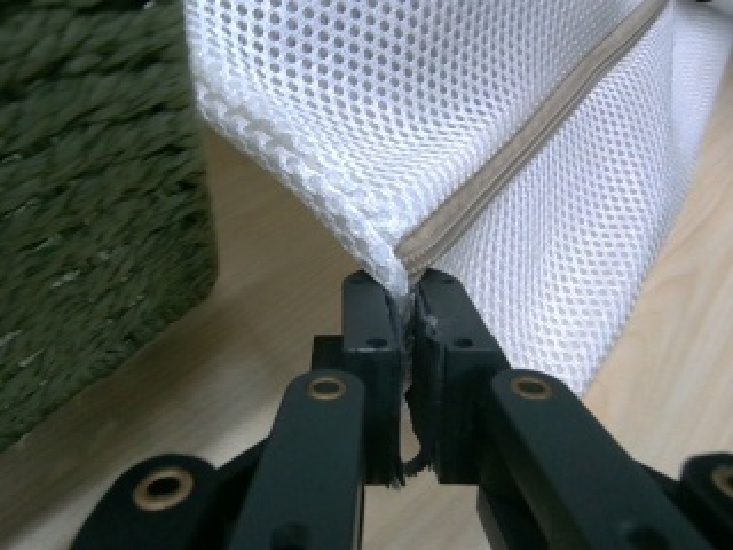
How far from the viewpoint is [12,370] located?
10.9 cm

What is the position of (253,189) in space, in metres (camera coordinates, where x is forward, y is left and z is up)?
(0.187, 0.043, 0.032)

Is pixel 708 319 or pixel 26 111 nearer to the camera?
pixel 26 111

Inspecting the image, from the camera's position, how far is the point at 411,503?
14.4 centimetres

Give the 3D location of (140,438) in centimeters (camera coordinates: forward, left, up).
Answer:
(13.6, 6.3, -4.6)

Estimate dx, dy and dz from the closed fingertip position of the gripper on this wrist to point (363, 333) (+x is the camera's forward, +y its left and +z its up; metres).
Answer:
(-0.036, 0.008, -0.002)

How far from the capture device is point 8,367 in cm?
10.5

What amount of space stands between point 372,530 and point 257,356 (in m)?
0.061

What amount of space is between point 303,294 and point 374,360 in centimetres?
9.8

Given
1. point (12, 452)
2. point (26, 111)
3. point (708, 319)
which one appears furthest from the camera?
point (708, 319)

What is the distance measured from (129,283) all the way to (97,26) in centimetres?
6.6

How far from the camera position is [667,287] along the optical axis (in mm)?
207

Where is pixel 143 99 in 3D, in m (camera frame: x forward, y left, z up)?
(0.084, 0.038, 0.030)

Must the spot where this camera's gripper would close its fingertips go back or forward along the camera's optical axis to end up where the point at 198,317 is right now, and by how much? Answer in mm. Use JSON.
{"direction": "forward", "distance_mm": 44}

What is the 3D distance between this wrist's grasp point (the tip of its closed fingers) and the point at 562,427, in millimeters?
57

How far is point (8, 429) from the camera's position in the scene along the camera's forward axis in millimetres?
120

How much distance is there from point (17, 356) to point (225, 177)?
0.330 ft

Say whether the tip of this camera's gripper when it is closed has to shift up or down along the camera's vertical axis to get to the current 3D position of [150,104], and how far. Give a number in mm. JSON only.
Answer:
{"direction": "up", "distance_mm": 37}

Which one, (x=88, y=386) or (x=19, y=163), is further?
(x=88, y=386)

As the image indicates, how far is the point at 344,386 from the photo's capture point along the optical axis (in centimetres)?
6.8

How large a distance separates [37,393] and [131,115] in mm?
77

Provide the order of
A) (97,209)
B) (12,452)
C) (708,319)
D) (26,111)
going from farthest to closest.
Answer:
(708,319)
(12,452)
(97,209)
(26,111)

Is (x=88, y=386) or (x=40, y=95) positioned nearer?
(x=40, y=95)

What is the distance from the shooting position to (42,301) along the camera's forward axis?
10.1 centimetres

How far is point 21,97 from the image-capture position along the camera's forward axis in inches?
2.72

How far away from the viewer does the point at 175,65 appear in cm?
8.5

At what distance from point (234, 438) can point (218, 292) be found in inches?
1.88
